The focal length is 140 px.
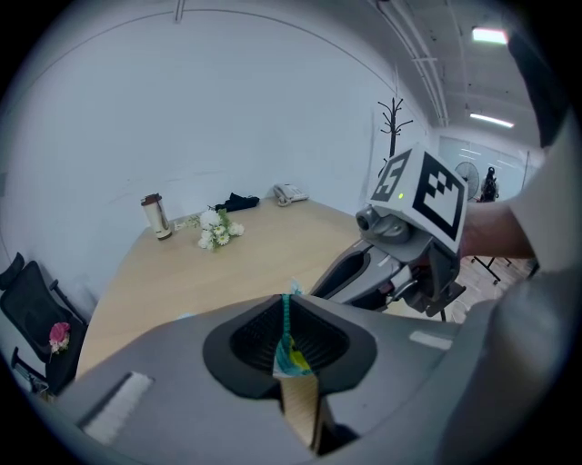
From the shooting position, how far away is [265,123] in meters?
0.707

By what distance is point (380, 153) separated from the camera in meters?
1.419

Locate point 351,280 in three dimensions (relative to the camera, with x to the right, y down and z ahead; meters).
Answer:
(0.057, 0.046, 0.116)

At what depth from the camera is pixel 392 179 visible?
102 mm

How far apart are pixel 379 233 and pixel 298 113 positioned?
1.048 m

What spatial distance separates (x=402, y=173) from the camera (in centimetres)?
8.9

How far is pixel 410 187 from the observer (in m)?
0.076

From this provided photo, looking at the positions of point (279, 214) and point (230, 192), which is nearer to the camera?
point (279, 214)

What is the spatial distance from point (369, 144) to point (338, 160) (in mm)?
591

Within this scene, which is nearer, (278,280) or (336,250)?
(278,280)

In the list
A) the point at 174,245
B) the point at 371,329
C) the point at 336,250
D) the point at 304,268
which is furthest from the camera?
the point at 174,245

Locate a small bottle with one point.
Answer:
(156, 215)

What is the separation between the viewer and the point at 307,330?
0.258ft

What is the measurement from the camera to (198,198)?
27.03 inches

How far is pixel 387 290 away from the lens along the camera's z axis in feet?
0.306

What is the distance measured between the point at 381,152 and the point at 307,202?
150.2 cm

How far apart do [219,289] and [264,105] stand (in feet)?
3.165

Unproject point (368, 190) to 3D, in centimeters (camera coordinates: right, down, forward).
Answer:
(99.5, -50.8, 154.2)
